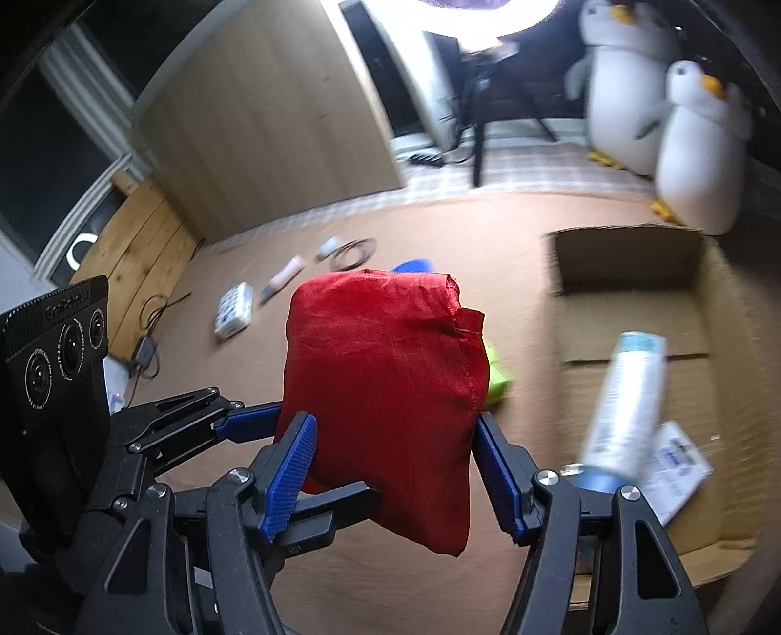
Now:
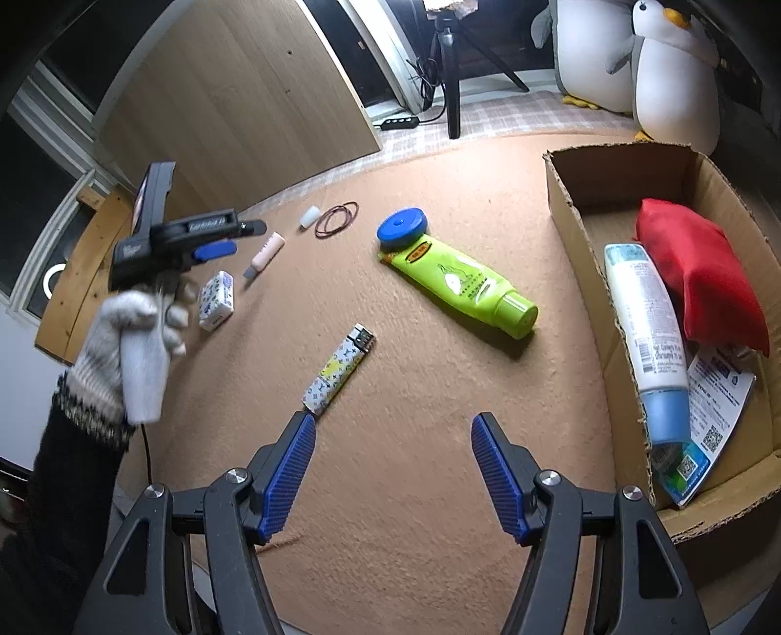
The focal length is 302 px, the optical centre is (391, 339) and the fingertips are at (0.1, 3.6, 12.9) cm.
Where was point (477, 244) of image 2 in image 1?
[475, 305]
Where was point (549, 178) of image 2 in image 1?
[550, 256]
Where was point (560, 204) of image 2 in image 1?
[553, 287]
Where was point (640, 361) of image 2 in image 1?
[593, 442]
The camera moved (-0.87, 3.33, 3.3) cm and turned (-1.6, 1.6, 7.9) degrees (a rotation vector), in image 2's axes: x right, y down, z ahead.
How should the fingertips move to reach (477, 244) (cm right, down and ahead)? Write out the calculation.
In image 1: (475, 305)
Lens distortion: too large to triangulate
Depth by eye ≈ 24.7 cm
Right of the camera ≈ 7.4 cm
Down from the camera ≈ -8.3 cm
From the fingertips = (right, down, depth) − fingertips = (7.4, -8.3, 24.7) − (0.1, 3.6, 12.9) = (7.3, -11.9, 11.8) cm
If I closed now, would that point be between the fingertips? no
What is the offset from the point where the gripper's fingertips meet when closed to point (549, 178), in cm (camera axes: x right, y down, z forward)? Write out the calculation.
In image 1: (550, 256)
Lens distortion: too large to triangulate
Depth by eye ≈ 18.0 cm
Right of the camera ≈ 11.8 cm
Down from the camera ≈ -12.1 cm
From the fingertips = (right, down, depth) − fingertips = (11.8, -12.1, 18.0) − (0.1, 3.6, 12.9) = (11.7, -15.7, 5.1) cm
If I closed now, would that point be between the fingertips? no
